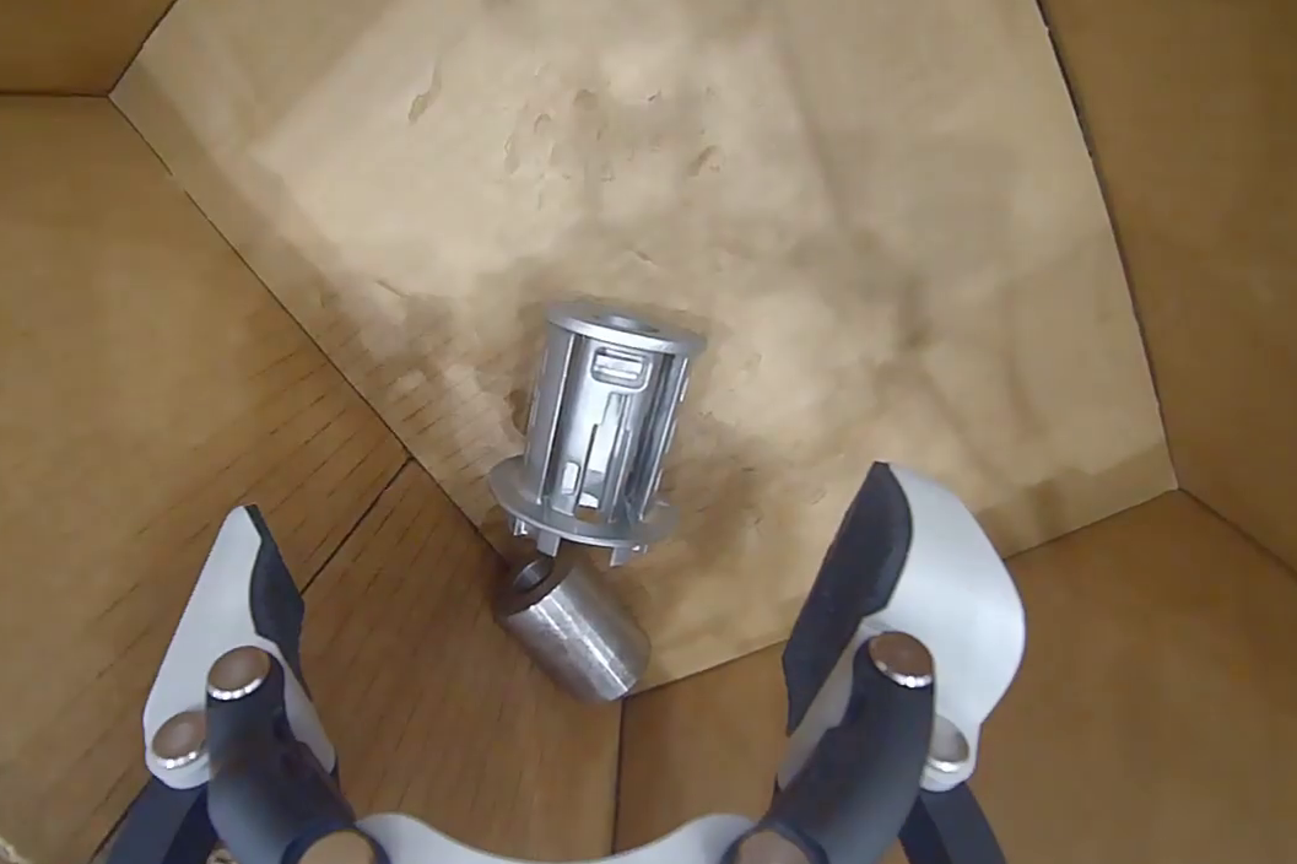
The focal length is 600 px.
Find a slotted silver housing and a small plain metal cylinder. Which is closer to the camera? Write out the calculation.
Slotted silver housing: pixel (603, 424), depth ~ 15.9 cm
Small plain metal cylinder: pixel (569, 640), depth ~ 20.0 cm
Depths: 15.9 < 20.0
Answer: slotted silver housing
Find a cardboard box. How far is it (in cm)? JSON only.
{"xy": [0, 291], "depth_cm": 12.2}
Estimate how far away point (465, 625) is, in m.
0.20
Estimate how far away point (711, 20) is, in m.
0.15
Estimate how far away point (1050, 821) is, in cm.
14.3
